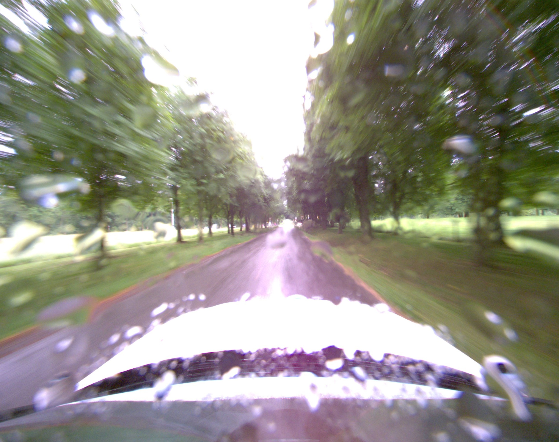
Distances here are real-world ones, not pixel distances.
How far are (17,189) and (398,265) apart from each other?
1866 centimetres

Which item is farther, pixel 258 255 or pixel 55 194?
pixel 55 194

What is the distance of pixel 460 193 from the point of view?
14.5 meters

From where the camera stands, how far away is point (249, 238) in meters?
22.1

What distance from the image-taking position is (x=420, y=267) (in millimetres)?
7400

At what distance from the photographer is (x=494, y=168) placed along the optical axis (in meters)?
10.7

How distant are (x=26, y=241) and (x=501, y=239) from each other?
4841 cm

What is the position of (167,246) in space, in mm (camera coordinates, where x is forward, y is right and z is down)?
(19145, -10647, 2416)

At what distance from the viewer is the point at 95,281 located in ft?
22.1

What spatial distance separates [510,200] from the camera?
12731mm

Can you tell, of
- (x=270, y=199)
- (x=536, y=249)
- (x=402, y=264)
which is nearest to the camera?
(x=402, y=264)

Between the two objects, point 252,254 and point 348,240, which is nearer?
point 252,254

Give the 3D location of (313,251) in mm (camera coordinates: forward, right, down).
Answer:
(10604, 1545, 1587)

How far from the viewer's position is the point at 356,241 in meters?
15.6

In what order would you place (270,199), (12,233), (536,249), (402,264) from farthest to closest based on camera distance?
(12,233)
(270,199)
(536,249)
(402,264)

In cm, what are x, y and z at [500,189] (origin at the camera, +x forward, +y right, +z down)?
(1060, 1097, -151)

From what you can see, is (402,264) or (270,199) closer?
(402,264)

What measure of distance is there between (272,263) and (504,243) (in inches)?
470

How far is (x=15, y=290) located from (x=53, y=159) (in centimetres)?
491

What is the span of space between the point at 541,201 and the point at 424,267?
1092 centimetres

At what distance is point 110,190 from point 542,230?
104ft

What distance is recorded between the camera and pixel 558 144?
9496mm

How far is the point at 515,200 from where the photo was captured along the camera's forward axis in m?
13.1
